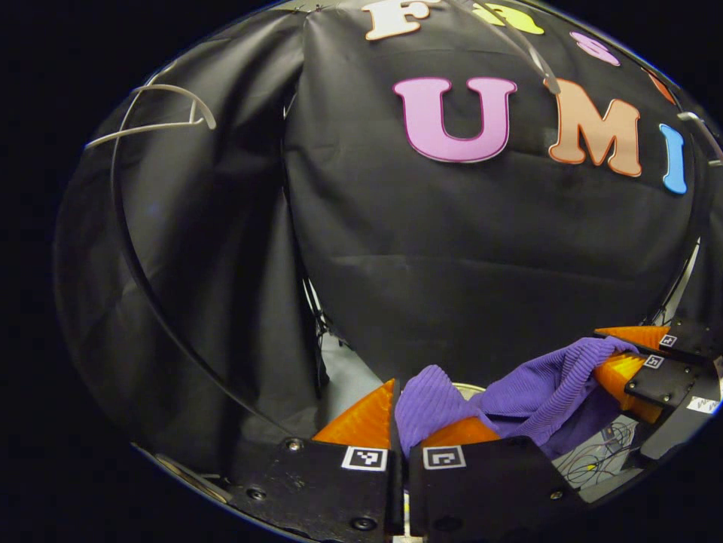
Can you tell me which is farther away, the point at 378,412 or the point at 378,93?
The point at 378,93 is farther.
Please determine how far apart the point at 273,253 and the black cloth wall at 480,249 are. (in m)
About 0.506 meters apart.
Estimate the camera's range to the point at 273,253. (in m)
Maybe 0.599 meters.
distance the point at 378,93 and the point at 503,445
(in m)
Around 0.664 meters, point to point.
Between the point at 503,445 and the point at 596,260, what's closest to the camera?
The point at 503,445, I think.
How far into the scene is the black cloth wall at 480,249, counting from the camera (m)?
It's 0.478 meters away.
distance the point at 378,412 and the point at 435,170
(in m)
Roughly 0.508 meters in a straight line.
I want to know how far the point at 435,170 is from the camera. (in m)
Roughly 0.458 meters from the viewpoint.
